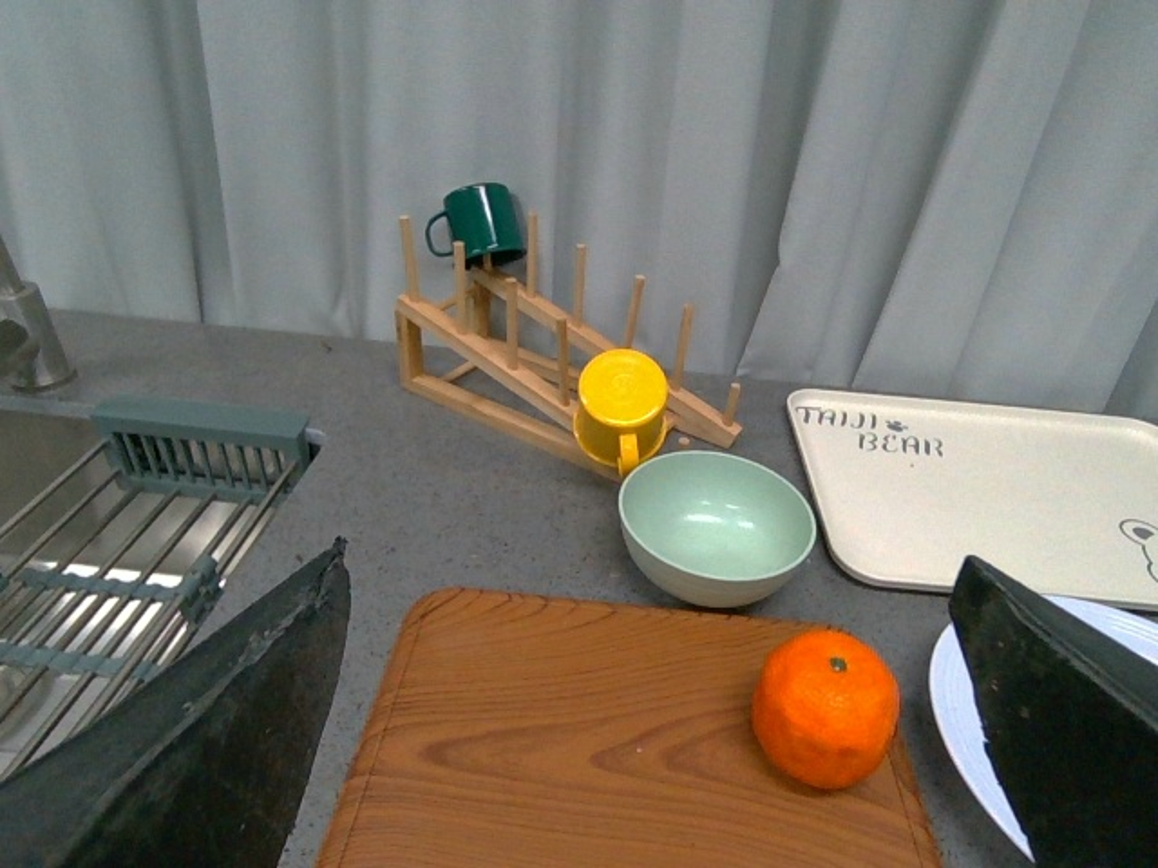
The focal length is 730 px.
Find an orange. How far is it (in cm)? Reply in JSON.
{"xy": [827, 707], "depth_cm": 35.8}
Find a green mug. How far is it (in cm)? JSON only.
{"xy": [484, 223], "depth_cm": 70.3}
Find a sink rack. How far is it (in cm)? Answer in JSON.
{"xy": [127, 543], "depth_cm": 62.3}
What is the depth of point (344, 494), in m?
0.592
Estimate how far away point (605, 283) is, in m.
0.756
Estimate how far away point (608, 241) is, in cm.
73.1
